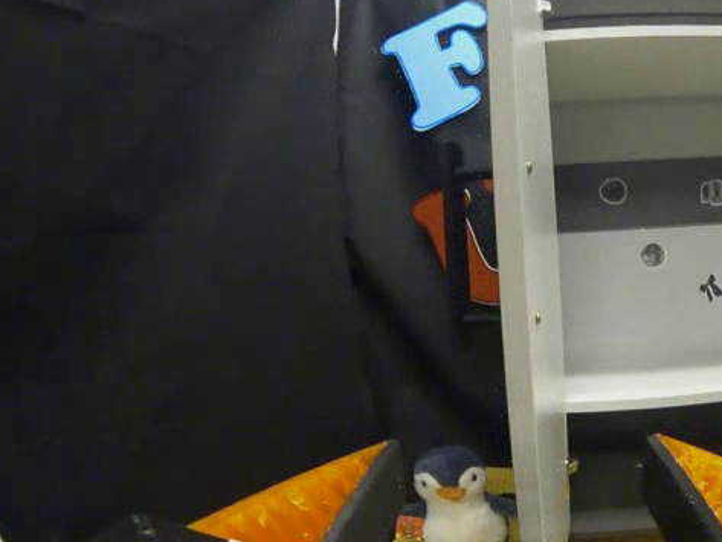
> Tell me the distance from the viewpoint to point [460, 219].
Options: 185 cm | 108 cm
108 cm
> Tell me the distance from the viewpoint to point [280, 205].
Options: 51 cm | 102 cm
102 cm
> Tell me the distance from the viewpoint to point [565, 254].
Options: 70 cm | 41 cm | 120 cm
70 cm
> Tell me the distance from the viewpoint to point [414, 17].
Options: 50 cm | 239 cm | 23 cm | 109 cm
109 cm
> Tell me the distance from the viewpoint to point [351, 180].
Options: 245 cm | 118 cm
118 cm
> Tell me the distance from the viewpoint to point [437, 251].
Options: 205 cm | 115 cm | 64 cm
115 cm
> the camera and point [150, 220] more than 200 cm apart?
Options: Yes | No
No
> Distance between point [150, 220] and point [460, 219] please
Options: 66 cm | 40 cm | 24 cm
66 cm
